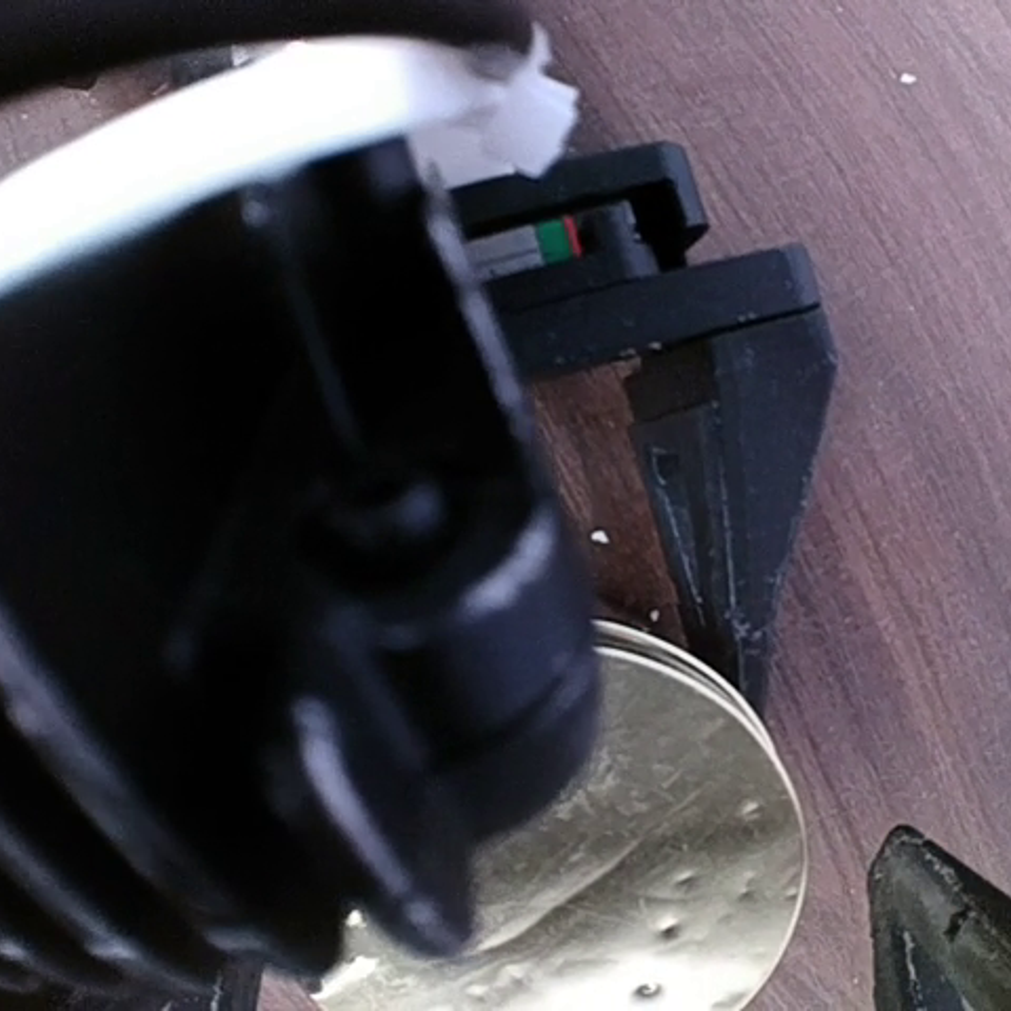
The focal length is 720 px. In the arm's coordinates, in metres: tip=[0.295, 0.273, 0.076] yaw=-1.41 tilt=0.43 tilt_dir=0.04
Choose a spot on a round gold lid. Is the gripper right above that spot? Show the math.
Round gold lid: at (649, 894)
Going straight down, the gripper lands at: (564, 875)
Offset right in the image: about 0.013 m
Offset up in the image: about -0.004 m
Image right, in the arm's axes = (cos(yaw), sin(yaw)) = (cos(-1.41), sin(-1.41)) = (0.160, -0.987)
Image up, in the arm's axes = (-sin(yaw), cos(yaw)) = (0.987, 0.160)
Move = offset right * image right + offset up * image up = 0.013 * (0.160, -0.987) + (-0.004) * (0.987, 0.160) = (-0.002, -0.013) m
Target = tip + move = (0.295, 0.273) + (-0.002, -0.013) = (0.293, 0.260) m
Distance to move = sqrt((-0.002)^2 + (-0.013)^2) = 0.013 m
Lined up (within 0.02 m)? 0.013 < 0.02, so yes
